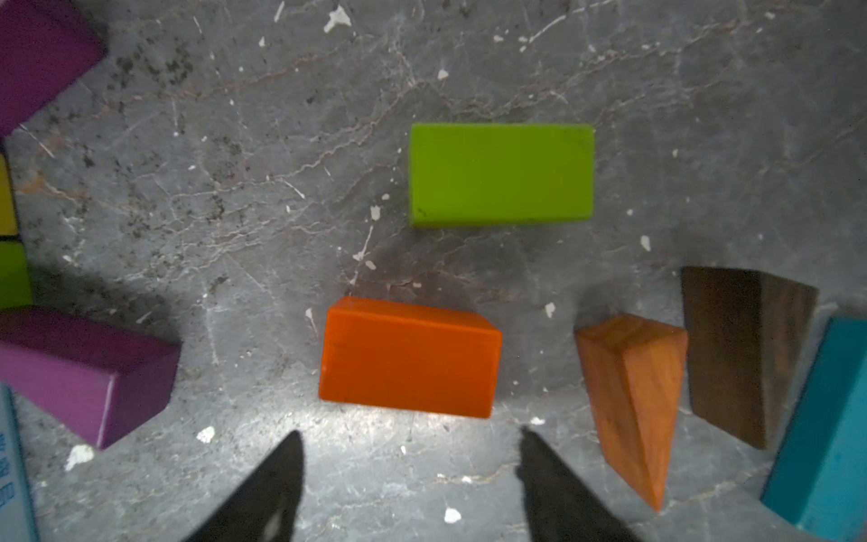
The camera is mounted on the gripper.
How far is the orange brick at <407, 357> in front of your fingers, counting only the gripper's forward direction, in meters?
approx. 0.016 meters
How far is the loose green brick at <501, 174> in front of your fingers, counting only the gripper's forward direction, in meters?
approx. 0.040 meters
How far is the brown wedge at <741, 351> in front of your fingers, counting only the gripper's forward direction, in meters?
approx. 0.030 meters
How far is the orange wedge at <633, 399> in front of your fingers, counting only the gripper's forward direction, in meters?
approx. 0.016 meters
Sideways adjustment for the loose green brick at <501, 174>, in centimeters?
right by 2.6 centimeters
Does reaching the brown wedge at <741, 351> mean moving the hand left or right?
right
